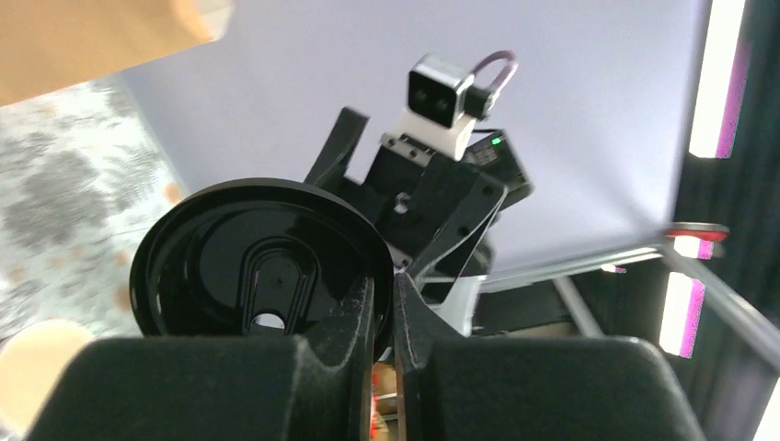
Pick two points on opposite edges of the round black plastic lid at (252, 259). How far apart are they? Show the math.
Real size ≈ 8.9 cm
Edge pixels: (137, 251), (391, 270)
Size in the image = √((391 - 137)² + (270 - 251)²) = 255 px
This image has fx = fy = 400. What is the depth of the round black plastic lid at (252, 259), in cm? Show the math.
Distance = focal length × real size / size in the image = 400 × 8.9 / 255 = 14.0 cm
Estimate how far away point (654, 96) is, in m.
0.728
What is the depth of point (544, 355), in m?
0.034
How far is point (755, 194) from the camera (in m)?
2.096
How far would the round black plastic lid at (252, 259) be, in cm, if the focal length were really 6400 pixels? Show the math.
Distance = focal length × real size / size in the image = 6400 × 8.9 / 255 = 223.4 cm
